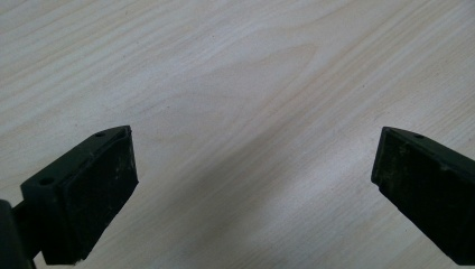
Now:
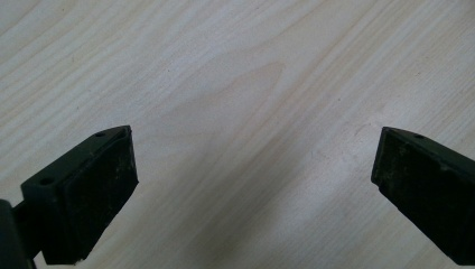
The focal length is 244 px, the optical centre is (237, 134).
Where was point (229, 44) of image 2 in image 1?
[270, 21]
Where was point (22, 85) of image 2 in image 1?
[76, 28]
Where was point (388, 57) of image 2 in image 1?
[411, 55]
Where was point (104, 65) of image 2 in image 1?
[154, 22]
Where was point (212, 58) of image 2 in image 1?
[253, 31]
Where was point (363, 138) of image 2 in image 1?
[381, 124]
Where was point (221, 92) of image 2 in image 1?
[258, 62]
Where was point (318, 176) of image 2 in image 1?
[337, 152]
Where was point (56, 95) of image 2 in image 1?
[106, 42]
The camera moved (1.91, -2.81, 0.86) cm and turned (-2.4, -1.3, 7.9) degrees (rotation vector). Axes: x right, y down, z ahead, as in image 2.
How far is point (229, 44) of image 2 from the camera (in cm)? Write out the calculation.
In image 1: (270, 21)
Lens distortion: small
Without the rotation = (270, 21) rotated by (2.4, 1.3, -7.9) degrees = (259, 4)
Disparity in y = 4 − 44 = -40 px
Pixels from centre = 4 − 134 = -130 px
Depth = (focal length × move down − pixels from centre × move ahead) / disparity = (244 × (-2.81) − (-130) × 0.86) / (-40) = (-685.64 − (-111.8)) / (-40) = -573.84 / (-40) = 14.3 cm
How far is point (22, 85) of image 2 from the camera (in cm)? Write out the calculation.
In image 1: (76, 28)
Lens distortion: small
Without the rotation = (76, 28) rotated by (2.4, 1.3, -7.9) degrees = (67, 40)
Disparity in x = 67 − 22 = 45 px
Pixels from centre = 67 − 237 = -170 px
Depth = (focal length × move right − pixels from centre × move ahead) / disparity = (244 × 1.91 − (-170) × 0.86) / 45 = (466.04 − (-146.2)) / 45 = 612.24 / 45 = 13.6 cm
